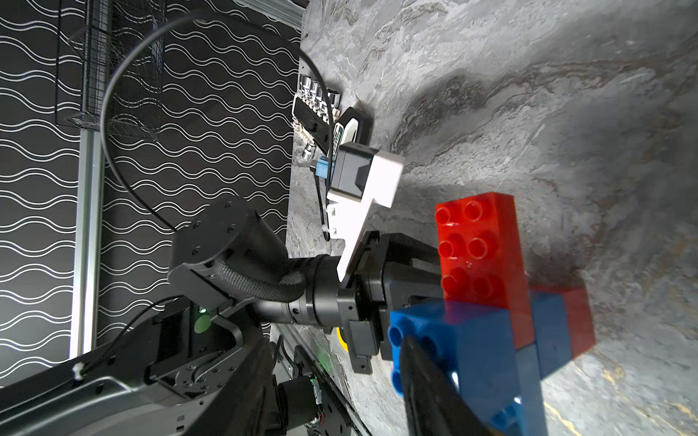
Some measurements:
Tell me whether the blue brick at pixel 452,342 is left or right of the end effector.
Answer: For the blue brick at pixel 452,342, it's right.
